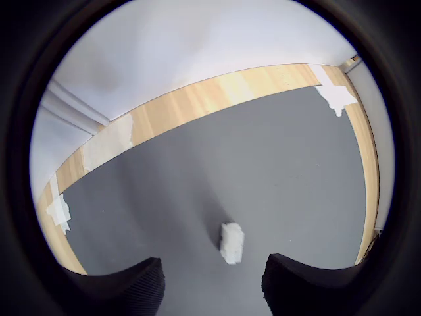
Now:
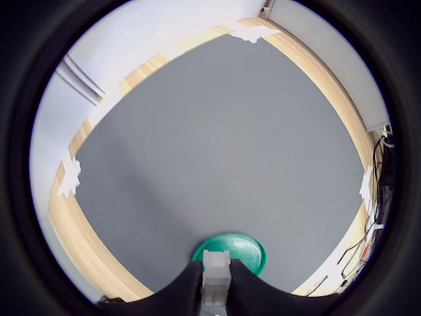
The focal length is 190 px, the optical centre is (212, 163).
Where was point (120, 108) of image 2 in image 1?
[129, 166]
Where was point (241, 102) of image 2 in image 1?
[304, 217]
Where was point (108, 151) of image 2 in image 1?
[108, 225]
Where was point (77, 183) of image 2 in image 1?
[67, 227]
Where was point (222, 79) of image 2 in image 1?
[297, 176]
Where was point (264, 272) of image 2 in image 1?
out of view
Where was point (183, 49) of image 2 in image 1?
[256, 90]
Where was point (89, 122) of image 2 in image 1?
[82, 159]
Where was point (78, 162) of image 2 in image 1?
[67, 205]
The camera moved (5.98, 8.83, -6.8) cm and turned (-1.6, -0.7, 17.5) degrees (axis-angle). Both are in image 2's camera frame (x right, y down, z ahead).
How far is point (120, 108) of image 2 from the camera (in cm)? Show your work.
Match in image 1: (129, 166)
Lens distortion: too large to triangulate
Estimated depth: about 20.1 cm
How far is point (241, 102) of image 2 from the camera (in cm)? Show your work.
Match in image 1: (304, 217)
Lens distortion: too large to triangulate
Estimated depth: about 20.6 cm
